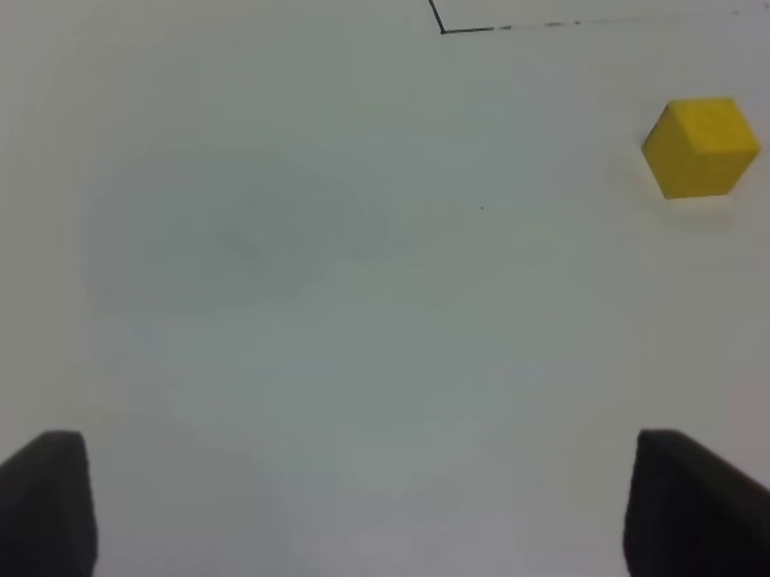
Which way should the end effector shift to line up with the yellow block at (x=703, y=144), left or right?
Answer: right
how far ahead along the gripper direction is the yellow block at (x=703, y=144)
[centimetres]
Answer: 32.2 cm
